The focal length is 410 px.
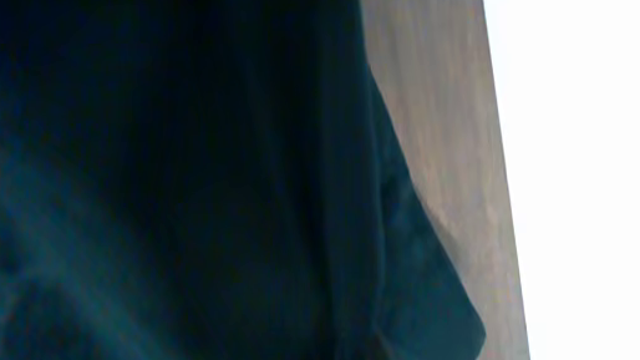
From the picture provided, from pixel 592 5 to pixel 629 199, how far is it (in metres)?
0.14

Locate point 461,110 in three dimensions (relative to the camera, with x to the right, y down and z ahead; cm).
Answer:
(11.5, -5.6, 32.2)

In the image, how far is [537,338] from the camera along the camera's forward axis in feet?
1.18

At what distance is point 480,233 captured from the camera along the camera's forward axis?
0.33 meters

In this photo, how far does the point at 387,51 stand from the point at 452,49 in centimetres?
6.8

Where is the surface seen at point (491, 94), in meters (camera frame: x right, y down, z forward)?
(0.148, -0.074, 0.341)

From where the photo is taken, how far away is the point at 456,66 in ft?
1.05

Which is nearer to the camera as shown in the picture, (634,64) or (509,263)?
(634,64)

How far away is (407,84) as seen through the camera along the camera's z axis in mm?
293

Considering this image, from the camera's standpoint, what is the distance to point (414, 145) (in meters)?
0.29

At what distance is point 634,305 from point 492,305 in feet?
0.34

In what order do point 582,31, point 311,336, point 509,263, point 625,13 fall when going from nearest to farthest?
point 311,336 < point 625,13 < point 582,31 < point 509,263

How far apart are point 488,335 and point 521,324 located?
48 mm

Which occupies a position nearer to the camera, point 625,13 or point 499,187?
point 625,13

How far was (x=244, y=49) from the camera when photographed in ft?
0.75

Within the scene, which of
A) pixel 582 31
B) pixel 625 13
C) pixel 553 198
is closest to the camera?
pixel 625 13

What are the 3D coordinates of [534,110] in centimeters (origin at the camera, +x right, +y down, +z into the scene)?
(17.5, -5.7, 31.8)

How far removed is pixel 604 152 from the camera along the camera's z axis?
0.921ft

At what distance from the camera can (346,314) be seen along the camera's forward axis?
0.24m

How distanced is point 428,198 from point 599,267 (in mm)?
146

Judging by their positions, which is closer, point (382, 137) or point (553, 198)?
point (382, 137)

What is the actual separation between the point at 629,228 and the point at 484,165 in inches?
4.44

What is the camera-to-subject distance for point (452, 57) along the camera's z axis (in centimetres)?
31.7
